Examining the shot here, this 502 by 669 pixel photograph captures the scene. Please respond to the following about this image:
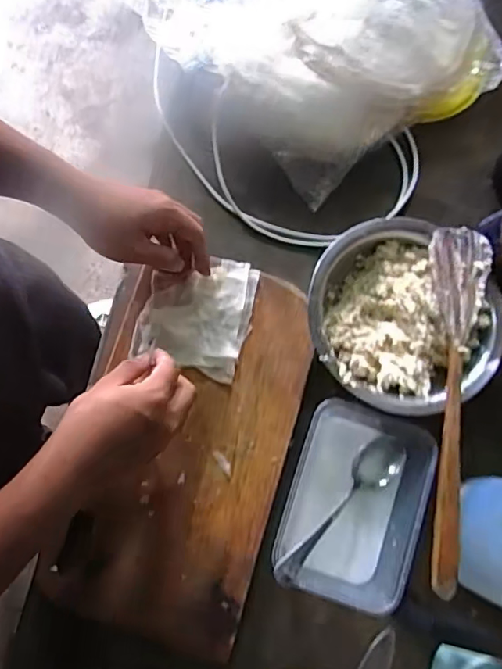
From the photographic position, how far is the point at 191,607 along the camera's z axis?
0.49 meters

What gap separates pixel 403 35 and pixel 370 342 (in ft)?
1.12

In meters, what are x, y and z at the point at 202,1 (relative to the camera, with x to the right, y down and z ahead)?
(-0.055, -0.365, 0.577)

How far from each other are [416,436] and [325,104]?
35.2 centimetres

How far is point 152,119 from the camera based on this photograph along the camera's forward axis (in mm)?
1535

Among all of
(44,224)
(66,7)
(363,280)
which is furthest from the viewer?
(66,7)

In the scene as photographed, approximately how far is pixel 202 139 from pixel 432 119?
0.828 ft

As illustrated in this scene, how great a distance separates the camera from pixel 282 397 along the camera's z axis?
1.733ft

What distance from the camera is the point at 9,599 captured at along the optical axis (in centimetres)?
119.6

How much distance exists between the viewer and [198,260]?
51.0cm

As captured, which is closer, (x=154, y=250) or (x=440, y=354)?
(x=154, y=250)

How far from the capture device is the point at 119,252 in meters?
0.46

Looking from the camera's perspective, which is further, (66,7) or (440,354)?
(66,7)

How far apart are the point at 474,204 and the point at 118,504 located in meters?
0.50

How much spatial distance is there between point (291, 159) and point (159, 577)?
17.33 inches

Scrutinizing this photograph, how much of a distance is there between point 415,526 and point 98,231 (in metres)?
0.40

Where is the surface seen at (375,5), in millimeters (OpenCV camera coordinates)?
(131, -360, 604)

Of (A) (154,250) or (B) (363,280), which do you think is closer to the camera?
(A) (154,250)

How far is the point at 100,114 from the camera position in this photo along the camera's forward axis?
1.52m

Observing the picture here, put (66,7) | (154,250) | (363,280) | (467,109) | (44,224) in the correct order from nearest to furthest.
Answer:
(154,250) → (363,280) → (467,109) → (44,224) → (66,7)

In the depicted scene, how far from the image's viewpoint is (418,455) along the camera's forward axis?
1.729ft

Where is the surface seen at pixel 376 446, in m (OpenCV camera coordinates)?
(0.119, 0.110, 0.555)

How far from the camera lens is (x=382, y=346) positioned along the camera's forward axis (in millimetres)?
554
